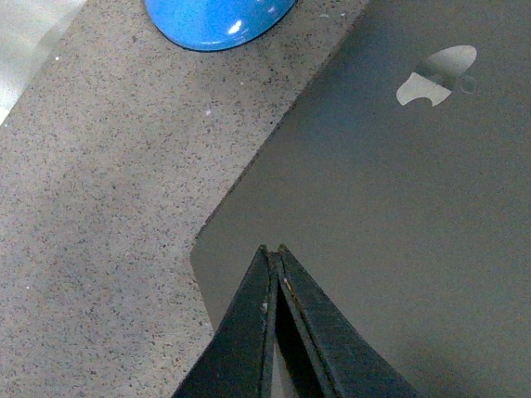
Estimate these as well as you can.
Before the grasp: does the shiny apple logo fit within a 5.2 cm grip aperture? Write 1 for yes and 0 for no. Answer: 1
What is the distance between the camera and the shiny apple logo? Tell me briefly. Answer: Looks like 22.3 cm.
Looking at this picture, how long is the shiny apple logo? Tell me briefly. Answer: Maybe 4.4 cm.
